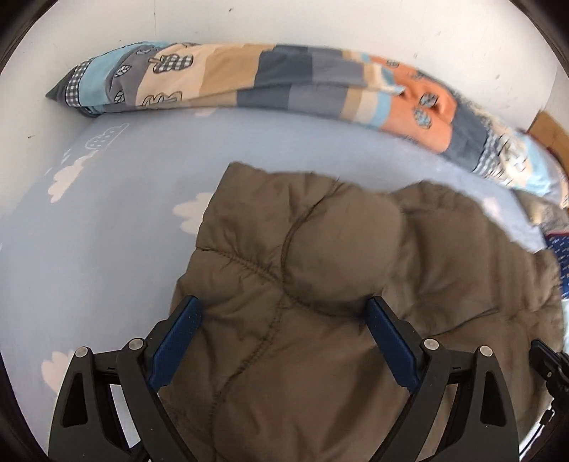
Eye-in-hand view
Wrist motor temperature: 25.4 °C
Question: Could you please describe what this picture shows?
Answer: A puffy brown garment lies on a grey-blue sheet with pale flower shapes, with a colourful patchwork-patterned blanket stretched out behind it and black and blue gripper fingers in the foreground.

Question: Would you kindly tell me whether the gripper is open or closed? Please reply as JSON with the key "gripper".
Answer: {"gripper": "open"}

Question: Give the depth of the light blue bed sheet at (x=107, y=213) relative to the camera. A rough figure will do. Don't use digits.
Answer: Twenty-three centimetres.

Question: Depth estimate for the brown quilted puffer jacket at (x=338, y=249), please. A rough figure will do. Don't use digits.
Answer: Eleven centimetres.

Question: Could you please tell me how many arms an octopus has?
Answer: An octopus has eight arms.

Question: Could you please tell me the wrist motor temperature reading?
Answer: The wrist motor temperature is 25.4 °C.

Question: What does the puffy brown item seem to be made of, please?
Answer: It seems to be made of a padded synthetic fabric, such as nylon or polyester.

